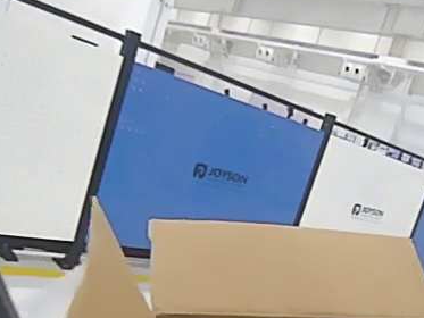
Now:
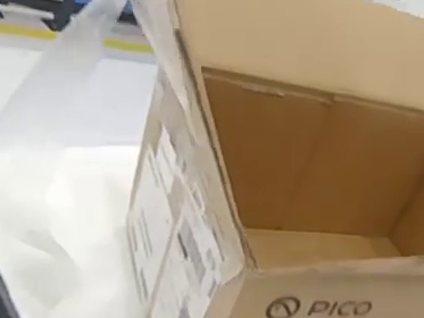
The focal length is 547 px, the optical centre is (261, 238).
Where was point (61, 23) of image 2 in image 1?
[71, 262]
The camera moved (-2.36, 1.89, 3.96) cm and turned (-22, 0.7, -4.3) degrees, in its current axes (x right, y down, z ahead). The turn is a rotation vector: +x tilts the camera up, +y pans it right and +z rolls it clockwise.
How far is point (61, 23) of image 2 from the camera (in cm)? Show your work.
Same point in image 1: (71, 262)
Lens distortion: too large to triangulate
Estimated depth: about 250.5 cm
